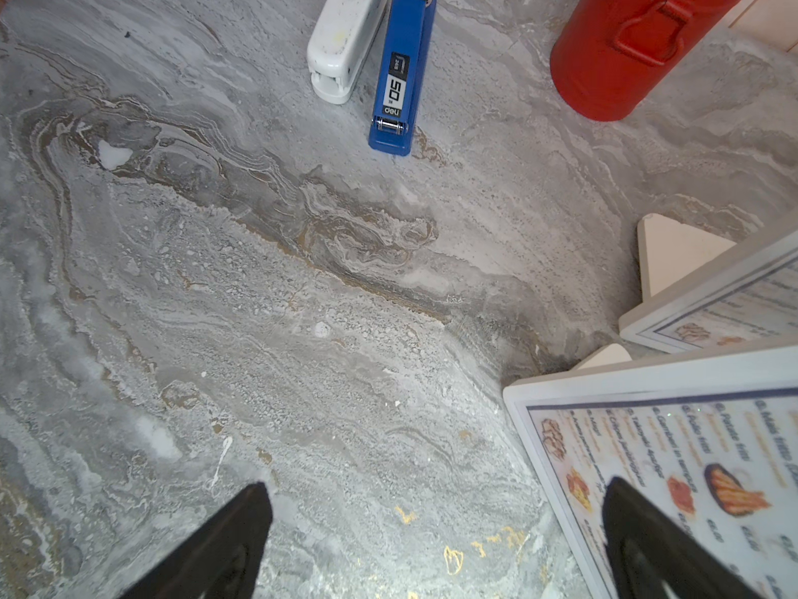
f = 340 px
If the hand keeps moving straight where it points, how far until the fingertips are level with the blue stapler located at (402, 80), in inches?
The axial distance from the jaws to the blue stapler located at (402, 80) is 8.1in.
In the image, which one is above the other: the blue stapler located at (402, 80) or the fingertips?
In the image, the blue stapler located at (402, 80) is above the fingertips.
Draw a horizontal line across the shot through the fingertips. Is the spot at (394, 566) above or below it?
The spot at (394, 566) appears below the fingertips in the shot.
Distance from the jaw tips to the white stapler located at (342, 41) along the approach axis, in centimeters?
Along the gripper's pointing direction, the white stapler located at (342, 41) lies ahead of the fingertips by 21.7cm.
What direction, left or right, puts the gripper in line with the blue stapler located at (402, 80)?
With respect to the fingers, the blue stapler located at (402, 80) is located on the left.
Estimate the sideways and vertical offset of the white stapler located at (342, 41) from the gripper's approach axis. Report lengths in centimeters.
The alignment correction needed for the white stapler located at (342, 41) in the gripper's own frame is 6.2cm left and 13.0cm up.
